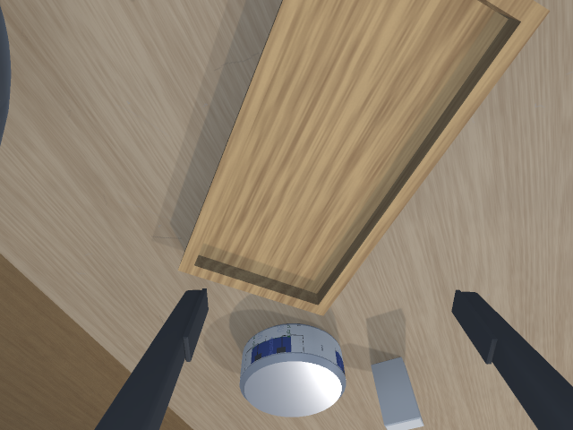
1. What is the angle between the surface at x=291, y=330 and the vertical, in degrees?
Around 0°
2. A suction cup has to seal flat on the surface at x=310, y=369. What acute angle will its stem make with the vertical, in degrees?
Around 0°
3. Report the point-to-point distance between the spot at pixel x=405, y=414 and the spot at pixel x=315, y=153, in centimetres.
Around 22 cm
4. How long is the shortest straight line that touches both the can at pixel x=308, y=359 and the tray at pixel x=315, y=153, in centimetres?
Around 3 cm
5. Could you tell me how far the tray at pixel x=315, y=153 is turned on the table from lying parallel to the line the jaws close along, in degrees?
Around 65°
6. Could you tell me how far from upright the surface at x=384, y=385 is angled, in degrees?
Around 0°
